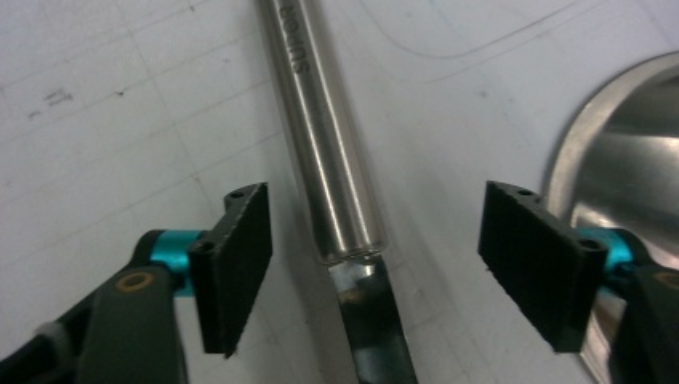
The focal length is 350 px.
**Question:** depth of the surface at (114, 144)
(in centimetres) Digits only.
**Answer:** 11.8

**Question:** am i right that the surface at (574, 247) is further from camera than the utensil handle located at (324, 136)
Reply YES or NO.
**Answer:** NO.

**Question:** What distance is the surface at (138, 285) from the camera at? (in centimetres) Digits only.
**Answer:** 5.9

